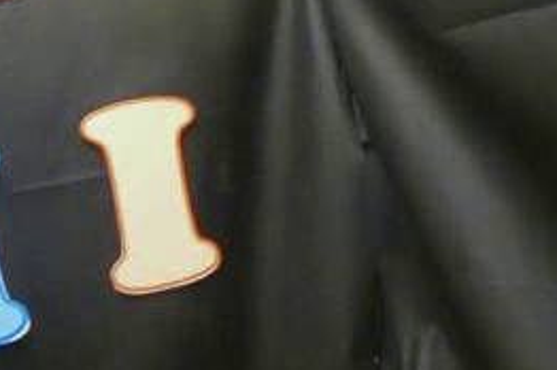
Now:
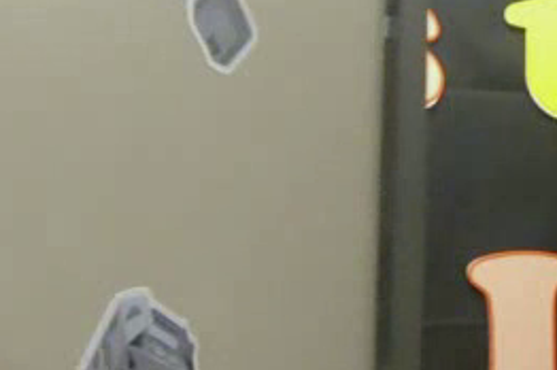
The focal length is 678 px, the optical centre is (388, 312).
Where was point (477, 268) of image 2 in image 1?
[90, 124]
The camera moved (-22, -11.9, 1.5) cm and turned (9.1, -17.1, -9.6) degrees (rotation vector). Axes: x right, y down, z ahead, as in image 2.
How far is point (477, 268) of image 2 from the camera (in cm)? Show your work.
Match in image 1: (90, 124)
Lens distortion: too large to triangulate
Depth ≈ 93.6 cm
